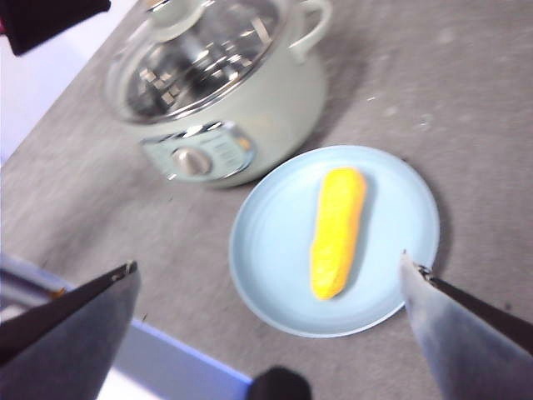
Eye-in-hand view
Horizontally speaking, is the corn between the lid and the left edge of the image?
no

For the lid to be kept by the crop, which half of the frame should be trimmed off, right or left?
right

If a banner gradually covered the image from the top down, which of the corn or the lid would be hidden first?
the lid

